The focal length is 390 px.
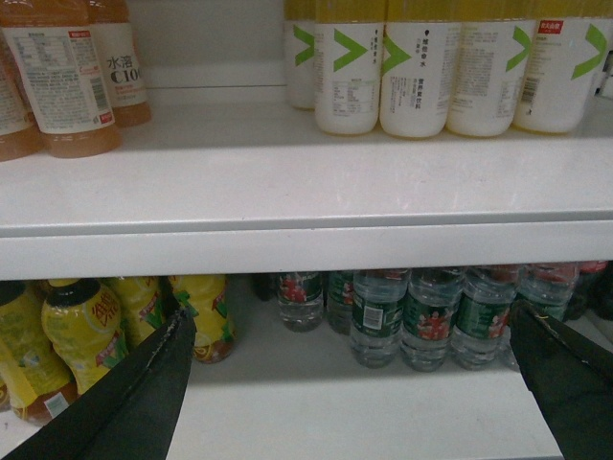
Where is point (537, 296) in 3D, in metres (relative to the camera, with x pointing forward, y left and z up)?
(0.434, -0.255, -0.065)

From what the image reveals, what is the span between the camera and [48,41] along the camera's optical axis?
0.298 meters

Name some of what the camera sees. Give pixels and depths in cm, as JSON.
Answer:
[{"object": "white metal shelf", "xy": [306, 244], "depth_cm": 24.9}]

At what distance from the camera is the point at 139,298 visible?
1.406 feet

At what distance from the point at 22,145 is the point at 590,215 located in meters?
0.463

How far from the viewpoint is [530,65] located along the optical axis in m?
0.360

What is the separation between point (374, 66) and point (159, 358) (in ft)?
1.104

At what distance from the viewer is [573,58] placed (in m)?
0.336

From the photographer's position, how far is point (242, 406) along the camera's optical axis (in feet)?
1.503

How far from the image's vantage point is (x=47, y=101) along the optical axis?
0.317 meters

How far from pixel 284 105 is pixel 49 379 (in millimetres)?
419

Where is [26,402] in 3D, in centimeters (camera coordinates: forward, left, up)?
(40.5, 30.6, -17.4)

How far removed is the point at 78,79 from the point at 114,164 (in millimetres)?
74

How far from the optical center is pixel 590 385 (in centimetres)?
7.6

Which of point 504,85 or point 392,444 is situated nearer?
point 504,85

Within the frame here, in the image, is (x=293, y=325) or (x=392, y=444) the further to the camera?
(x=293, y=325)

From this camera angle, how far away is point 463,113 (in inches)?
14.30
